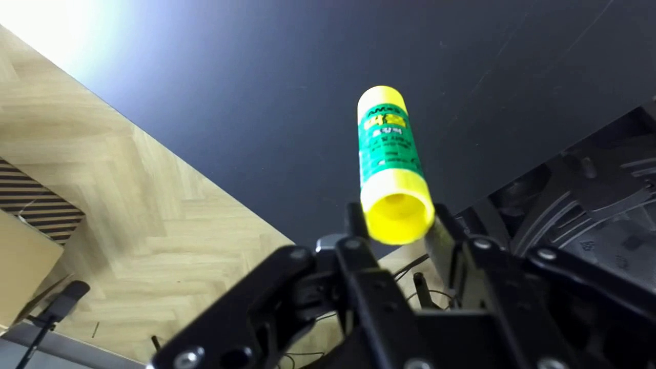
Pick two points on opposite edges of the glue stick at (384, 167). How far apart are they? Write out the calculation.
Physical size ≈ 2.7 cm
Edge pixels: (359, 174), (418, 158)
Size in pixels = √((418 − 359)² + (174 − 158)²) = 61 px
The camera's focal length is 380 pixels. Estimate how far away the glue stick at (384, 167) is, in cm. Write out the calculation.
Depth = focal length × physical size ÷ size in pixels = 380 × 2.7 ÷ 61 = 16.8 cm
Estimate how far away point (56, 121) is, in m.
1.152
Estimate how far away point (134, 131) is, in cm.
118.8
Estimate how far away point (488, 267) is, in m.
0.107
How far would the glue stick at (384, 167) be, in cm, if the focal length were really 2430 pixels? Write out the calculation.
Depth = focal length × physical size ÷ size in pixels = 2430 × 2.7 ÷ 61 = 107.6 cm
